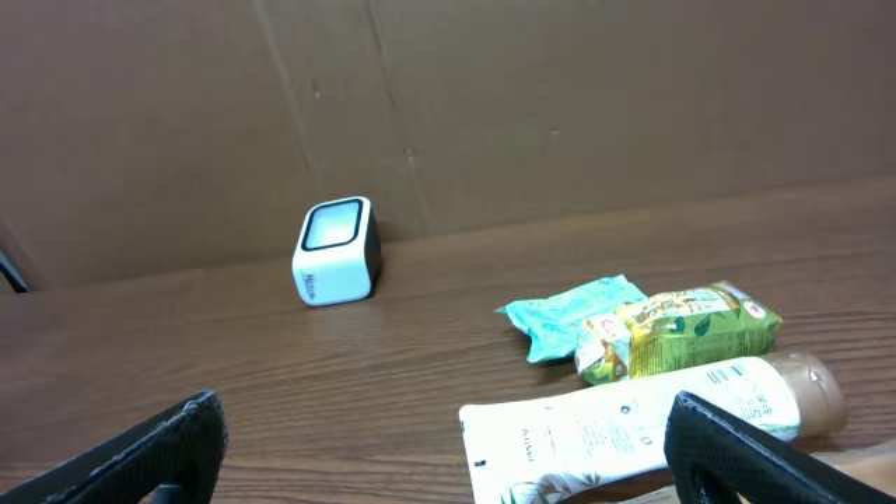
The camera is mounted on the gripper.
Prompt: Check: the packet at [682, 329] lies to the left of the end effector?
Response: No.

Prompt: Check: the tube at [552, 447] lies to the left of the end effector?
Response: No.

Prompt: What is the remaining forward travel for the fingers to reach the packet at [682, 329]? (Unit: inches)
Response: 7.2

Prompt: how far away is the tube at [552, 447] from the camera in this shot
(Unit: inches)
Response: 10.3

Prompt: Hand frame: the tube at [552, 447]'s up/down offset from the tool axis? (Unit: inches) Count up as positive.
Response: -5.6

